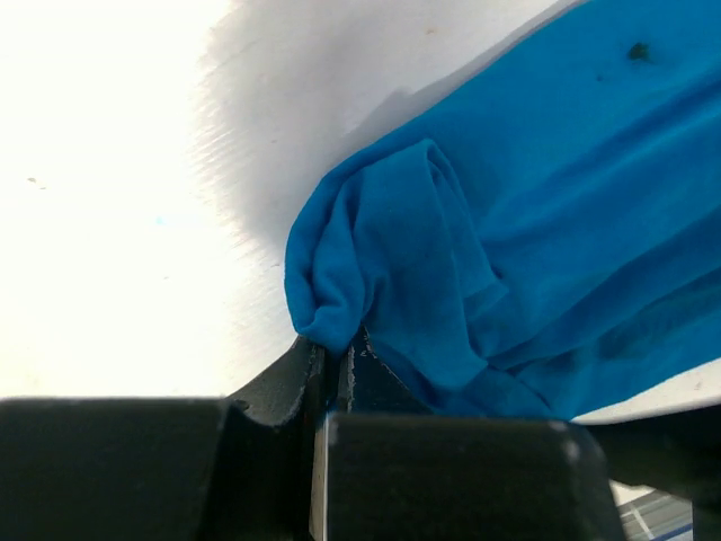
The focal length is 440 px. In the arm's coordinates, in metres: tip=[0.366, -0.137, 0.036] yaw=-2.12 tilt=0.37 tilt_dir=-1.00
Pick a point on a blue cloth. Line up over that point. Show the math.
Blue cloth: pixel (519, 245)
Going straight down, the gripper lands at: (332, 282)
Offset right in the image ≈ 0.067 m
Offset up in the image ≈ 0.019 m
Image right, in the arm's axes = (cos(yaw), sin(yaw)) = (cos(-2.12), sin(-2.12)) = (-0.522, -0.853)
Image up, in the arm's axes = (-sin(yaw), cos(yaw)) = (0.853, -0.522)
Move = offset right * image right + offset up * image up = 0.067 * (-0.522, -0.853) + 0.019 * (0.853, -0.522) = (-0.019, -0.067) m
New position = tip + move = (0.366, -0.137) + (-0.019, -0.067) = (0.347, -0.204) m
Distance to move = sqrt((-0.019)^2 + (-0.067)^2) = 0.070 m
Lined up before moving (within 0.02 m)? 0.070 >= 0.02, so no
